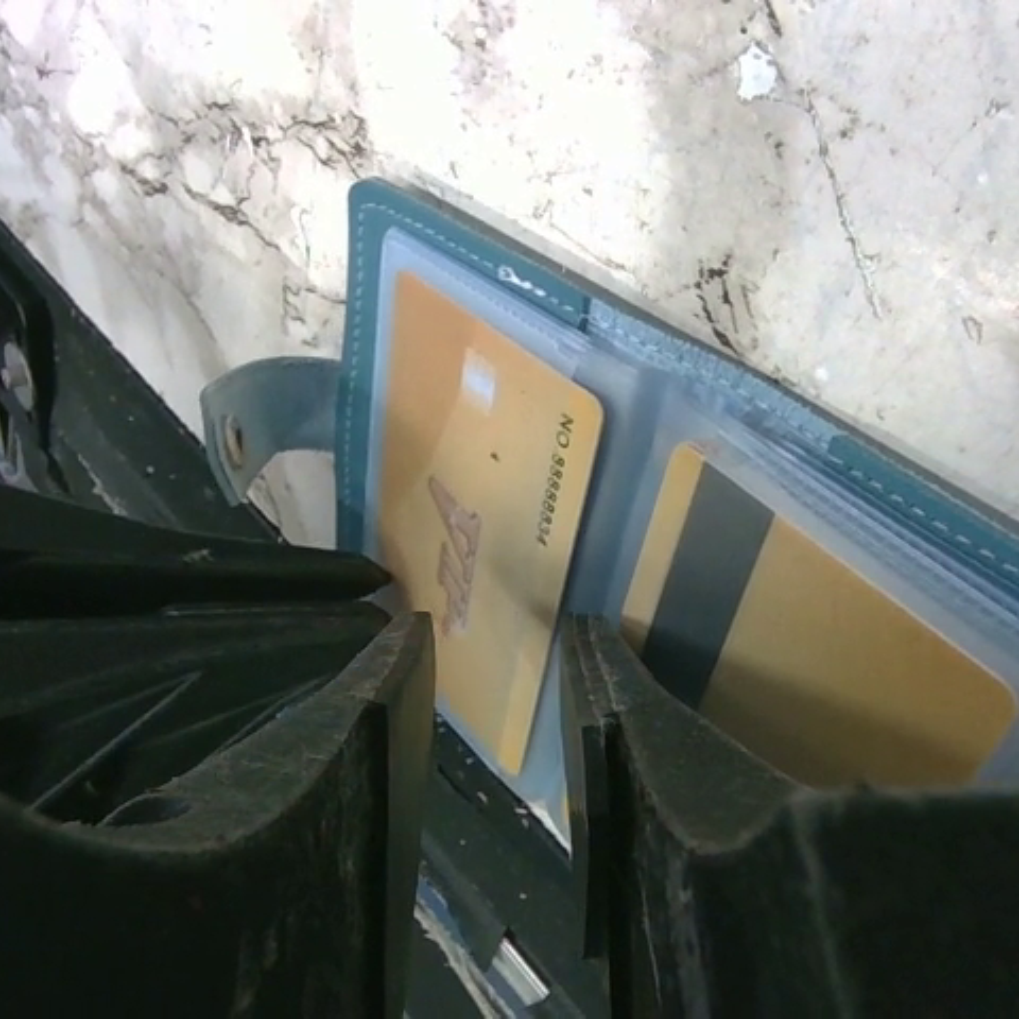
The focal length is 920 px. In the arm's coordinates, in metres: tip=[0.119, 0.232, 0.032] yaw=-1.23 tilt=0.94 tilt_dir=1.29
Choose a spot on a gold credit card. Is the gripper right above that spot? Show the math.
Gold credit card: at (782, 646)
Going straight down, the gripper lands at: (559, 602)
Gap right in the image ≈ 0.044 m
Gap up in the image ≈ 0.010 m, ignoring height (the point only appears below the landing spot because of the viewpoint)
Image right, in the arm's axes = (cos(yaw), sin(yaw)) = (cos(-1.23), sin(-1.23)) = (0.334, -0.942)
Image up, in the arm's axes = (-sin(yaw), cos(yaw)) = (0.942, 0.334)
Move = gap right × image right + gap up × image up = 0.044 × (0.334, -0.942) + 0.010 × (0.942, 0.334) = (0.024, -0.038) m
Target = tip + move = (0.119, 0.232) + (0.024, -0.038) = (0.143, 0.194) m
Length of the move = √(0.024² + (-0.038)²) = 0.045 m
Lined up (within 0.02 m)? 0.045 ≥ 0.02, so no
